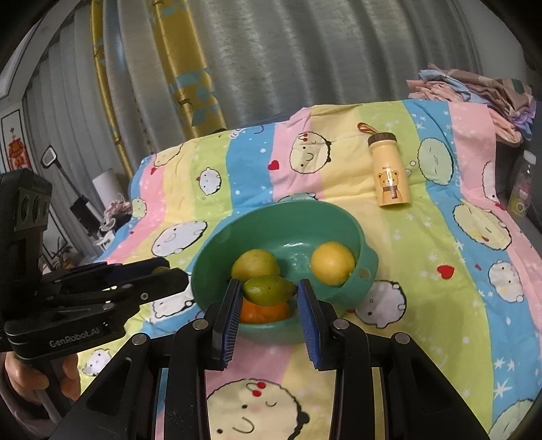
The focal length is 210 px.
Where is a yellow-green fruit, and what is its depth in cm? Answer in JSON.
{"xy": [266, 290], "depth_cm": 11.2}
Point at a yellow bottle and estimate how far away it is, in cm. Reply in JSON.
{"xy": [392, 188], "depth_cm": 31.7}
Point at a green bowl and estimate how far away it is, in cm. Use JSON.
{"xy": [288, 229], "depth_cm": 32.2}
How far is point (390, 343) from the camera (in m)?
0.06
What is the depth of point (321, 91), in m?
0.70
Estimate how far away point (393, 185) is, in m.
0.32
